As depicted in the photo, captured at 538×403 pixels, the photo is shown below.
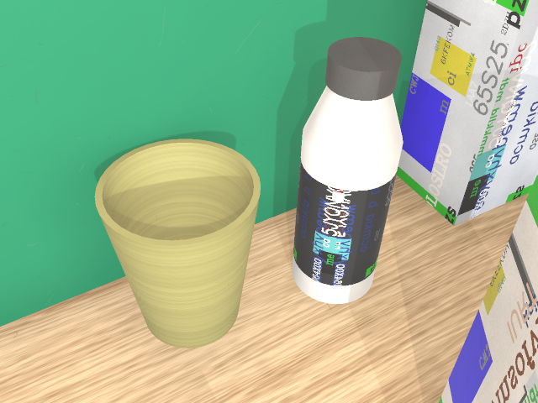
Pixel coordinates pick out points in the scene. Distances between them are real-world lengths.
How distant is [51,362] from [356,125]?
0.598 ft

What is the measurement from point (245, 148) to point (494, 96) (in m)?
0.131

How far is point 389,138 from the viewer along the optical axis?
0.803 ft

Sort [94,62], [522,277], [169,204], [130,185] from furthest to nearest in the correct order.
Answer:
[169,204] > [130,185] > [94,62] > [522,277]

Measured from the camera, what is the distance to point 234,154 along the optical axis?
26.4 cm

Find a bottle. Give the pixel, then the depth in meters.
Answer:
(347,171), 0.246 meters

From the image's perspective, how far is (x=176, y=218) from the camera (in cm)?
29.3

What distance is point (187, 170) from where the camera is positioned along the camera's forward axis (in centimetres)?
27.8

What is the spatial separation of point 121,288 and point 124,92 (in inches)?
4.49

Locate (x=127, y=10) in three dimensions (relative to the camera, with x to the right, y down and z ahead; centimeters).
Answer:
(-5.6, -7.6, 22.8)

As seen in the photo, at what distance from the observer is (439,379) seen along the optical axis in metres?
0.274

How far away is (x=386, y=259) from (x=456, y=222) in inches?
2.19

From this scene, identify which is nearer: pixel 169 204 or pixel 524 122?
pixel 169 204

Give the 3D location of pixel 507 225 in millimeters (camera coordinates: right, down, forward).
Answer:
(147, 15, 355)

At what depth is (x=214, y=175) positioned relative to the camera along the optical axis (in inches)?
10.89

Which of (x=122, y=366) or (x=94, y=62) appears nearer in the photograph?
(x=94, y=62)

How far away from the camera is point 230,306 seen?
0.274 metres

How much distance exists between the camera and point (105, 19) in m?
0.226
